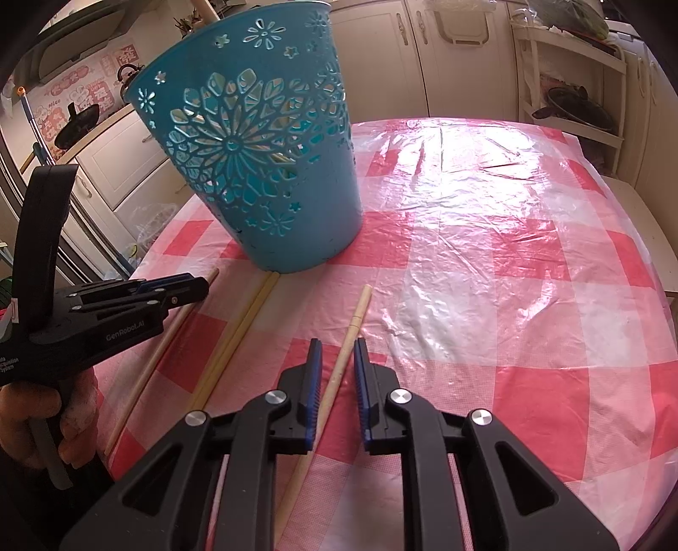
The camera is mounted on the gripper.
### What distance separates point (363, 202) from the camera? Give it in centimetres. Leave out the unit.
21.3

### Find the depth of point (390, 462). Give it in centimetres. Leave out the unit.
9.3

### how far away is point (388, 228) from point (359, 217)
Give it in centimetres. Leave out the unit.
2.2

### What's the depth of point (357, 290) in this frame? Give it in centimetres. Leave out the unit.
15.8

### Estimate depth: point (359, 217). Give it in centimetres. Leave out the unit.
18.7

